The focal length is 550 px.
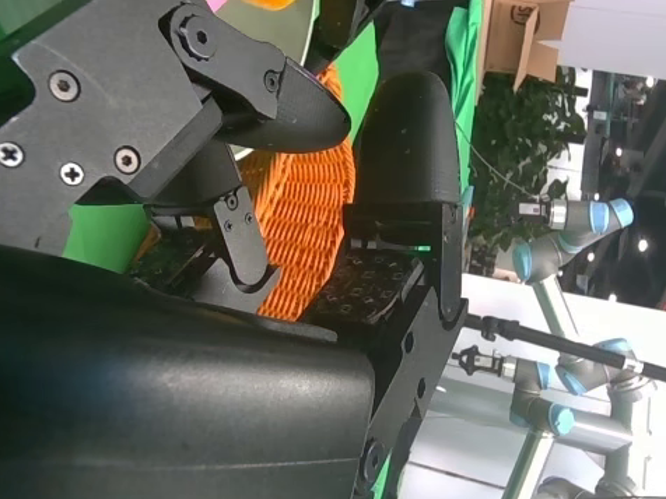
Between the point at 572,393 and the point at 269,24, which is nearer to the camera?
the point at 269,24

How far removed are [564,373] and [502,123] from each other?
3.216 metres

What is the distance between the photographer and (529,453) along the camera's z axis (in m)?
1.378

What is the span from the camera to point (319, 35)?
370 mm

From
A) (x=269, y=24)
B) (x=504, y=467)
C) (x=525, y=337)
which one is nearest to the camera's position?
(x=269, y=24)

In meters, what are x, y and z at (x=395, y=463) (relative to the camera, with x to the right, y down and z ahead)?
(0.148, 0.503, 1.281)

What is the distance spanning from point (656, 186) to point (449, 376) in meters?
4.705

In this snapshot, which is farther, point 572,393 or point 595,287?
point 595,287

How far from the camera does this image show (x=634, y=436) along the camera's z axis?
1587mm

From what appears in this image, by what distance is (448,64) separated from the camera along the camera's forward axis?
46.95 inches

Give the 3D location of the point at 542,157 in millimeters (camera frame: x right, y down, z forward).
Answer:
(1810, -800, 4548)

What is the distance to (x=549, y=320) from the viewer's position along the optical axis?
168.5 centimetres

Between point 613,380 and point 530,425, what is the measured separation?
1.371 feet

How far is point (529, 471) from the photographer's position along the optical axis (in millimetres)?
1356

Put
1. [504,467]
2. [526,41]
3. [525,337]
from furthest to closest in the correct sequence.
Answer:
[526,41]
[504,467]
[525,337]

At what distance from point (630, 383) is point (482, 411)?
46.9cm

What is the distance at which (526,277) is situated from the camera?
5.477 ft

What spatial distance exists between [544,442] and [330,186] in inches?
45.54

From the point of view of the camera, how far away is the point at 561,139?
4.524m

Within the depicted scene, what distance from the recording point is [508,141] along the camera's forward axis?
14.808 feet

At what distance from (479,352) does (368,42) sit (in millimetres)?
1044

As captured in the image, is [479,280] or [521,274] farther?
[479,280]

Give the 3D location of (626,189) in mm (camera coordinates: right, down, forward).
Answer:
(2997, -614, 5292)
